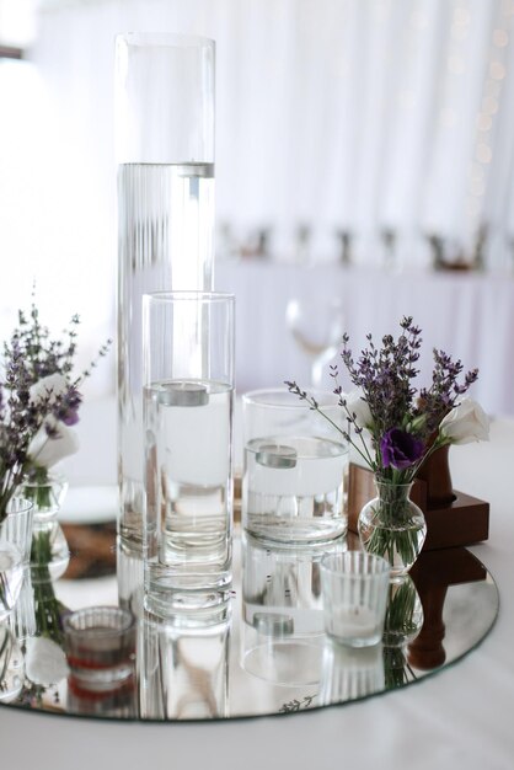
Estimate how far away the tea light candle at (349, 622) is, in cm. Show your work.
Endpoints: (325, 624), (380, 624)
Real size ≈ 4.4 cm
Size in the image = 380 − 325 = 55 px
Focal length ≈ 1010 px
Depth = focal length × real size ÷ size in the image = 1010 × 4.4 ÷ 55 = 80.8 cm
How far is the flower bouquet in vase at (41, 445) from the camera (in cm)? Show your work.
Endpoints: (78, 316), (0, 564)
Real size ≈ 26.9 cm
Size in the image = √((78 − 0)² + (564 − 316)²) = 260 px
Depth = focal length × real size ÷ size in the image = 1010 × 26.9 ÷ 260 = 104.5 cm
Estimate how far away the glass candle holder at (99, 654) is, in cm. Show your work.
Endpoints: (99, 605), (99, 693)
Real size ≈ 6.6 cm
Size in the image = 693 − 605 = 88 px
Depth = focal length × real size ÷ size in the image = 1010 × 6.6 ÷ 88 = 75.8 cm
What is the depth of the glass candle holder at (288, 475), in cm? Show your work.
Endpoints: (285, 388), (285, 543)
Real size ≈ 16.3 cm
Size in the image = 543 − 388 = 155 px
Depth = focal length × real size ÷ size in the image = 1010 × 16.3 ÷ 155 = 106.2 cm
